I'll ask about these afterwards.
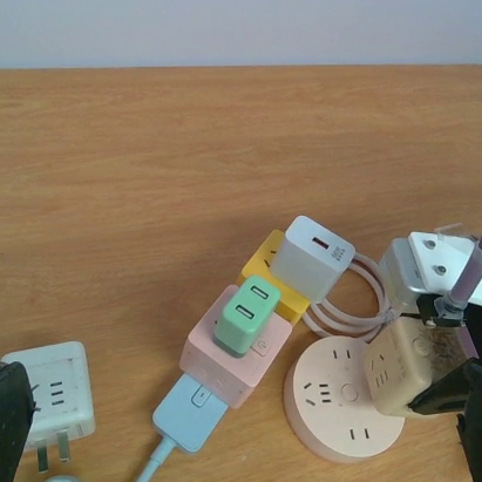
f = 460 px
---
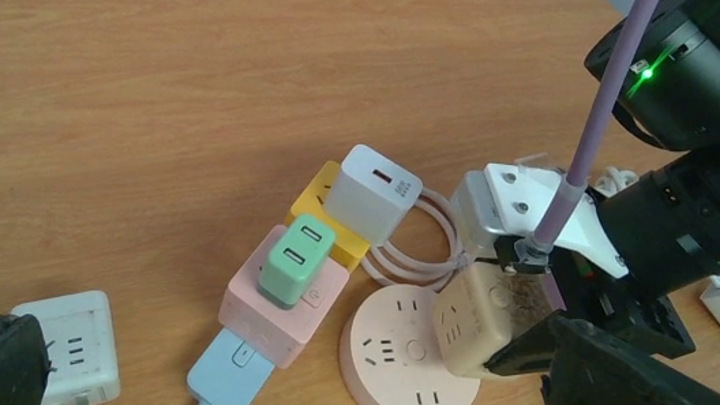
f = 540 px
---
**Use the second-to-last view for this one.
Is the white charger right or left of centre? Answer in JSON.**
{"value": "left"}

